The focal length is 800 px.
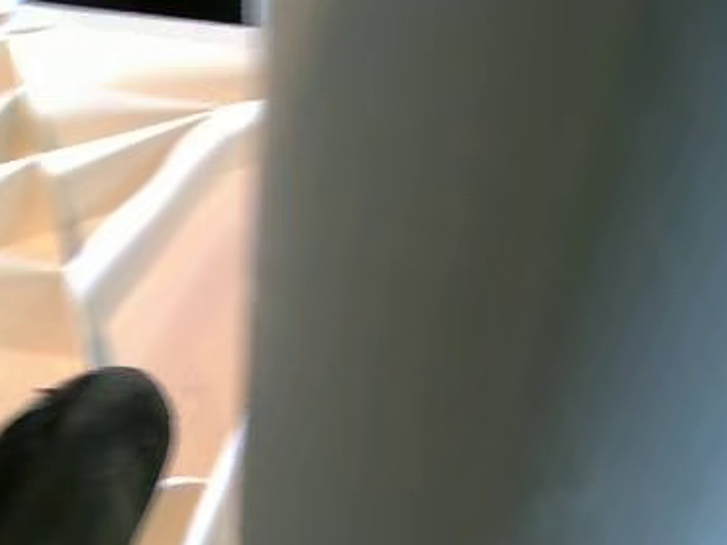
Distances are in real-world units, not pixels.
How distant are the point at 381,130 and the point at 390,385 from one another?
1.4 centimetres

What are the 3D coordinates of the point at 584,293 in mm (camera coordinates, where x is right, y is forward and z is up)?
(10, 38, -1)

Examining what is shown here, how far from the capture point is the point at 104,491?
0.072 m

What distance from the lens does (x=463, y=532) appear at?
43mm

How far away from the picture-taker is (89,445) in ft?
0.240

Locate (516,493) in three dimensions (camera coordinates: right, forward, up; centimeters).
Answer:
(0.8, 4.1, -1.2)

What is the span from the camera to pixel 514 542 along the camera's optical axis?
42 mm

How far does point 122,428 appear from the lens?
0.260 feet

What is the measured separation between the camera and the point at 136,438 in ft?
0.265

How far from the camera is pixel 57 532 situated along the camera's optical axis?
65mm

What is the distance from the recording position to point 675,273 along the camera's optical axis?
3.7 cm

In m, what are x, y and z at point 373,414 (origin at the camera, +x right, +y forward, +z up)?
(0.001, 0.045, -0.008)

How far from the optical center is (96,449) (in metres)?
0.074

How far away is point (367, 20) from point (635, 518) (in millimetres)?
30

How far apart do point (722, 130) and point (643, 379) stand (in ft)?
0.039
